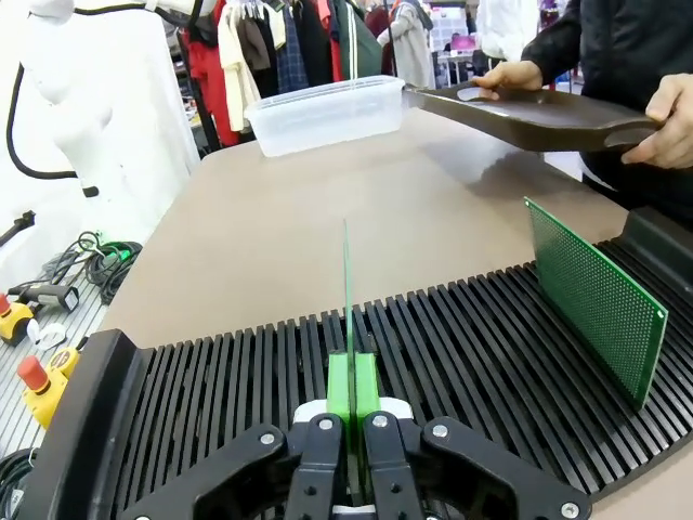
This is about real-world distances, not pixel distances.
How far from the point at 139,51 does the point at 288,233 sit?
170.7 centimetres

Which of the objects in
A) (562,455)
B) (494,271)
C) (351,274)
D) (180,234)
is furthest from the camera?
(180,234)

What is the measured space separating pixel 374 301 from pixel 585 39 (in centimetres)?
54.3

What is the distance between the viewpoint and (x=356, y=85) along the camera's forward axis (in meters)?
0.855

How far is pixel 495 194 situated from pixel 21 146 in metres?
1.944

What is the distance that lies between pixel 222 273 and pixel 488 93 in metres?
0.540

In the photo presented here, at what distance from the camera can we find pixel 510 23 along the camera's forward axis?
5.930ft

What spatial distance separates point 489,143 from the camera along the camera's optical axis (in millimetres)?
630

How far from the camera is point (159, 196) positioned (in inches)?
72.90

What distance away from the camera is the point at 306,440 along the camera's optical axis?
9.8cm

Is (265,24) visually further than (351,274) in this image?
Yes

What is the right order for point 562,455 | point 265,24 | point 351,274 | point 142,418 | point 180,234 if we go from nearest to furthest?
1. point 562,455
2. point 142,418
3. point 351,274
4. point 180,234
5. point 265,24

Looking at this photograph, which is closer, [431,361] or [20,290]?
[431,361]

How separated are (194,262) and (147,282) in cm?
5.9

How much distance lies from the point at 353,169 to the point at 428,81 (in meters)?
2.853

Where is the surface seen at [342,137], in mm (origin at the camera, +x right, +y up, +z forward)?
(-8, 264, 753)

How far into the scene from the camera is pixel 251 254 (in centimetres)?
41.5

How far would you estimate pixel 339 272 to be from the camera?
35.2 cm

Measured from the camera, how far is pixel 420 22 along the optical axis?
8.838 ft

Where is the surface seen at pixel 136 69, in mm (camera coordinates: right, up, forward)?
(-1005, 955, 1514)

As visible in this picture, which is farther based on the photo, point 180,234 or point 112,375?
point 180,234

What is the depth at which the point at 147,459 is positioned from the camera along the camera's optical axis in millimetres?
183

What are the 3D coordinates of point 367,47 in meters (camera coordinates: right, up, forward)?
(0.100, 1.063, 1.666)
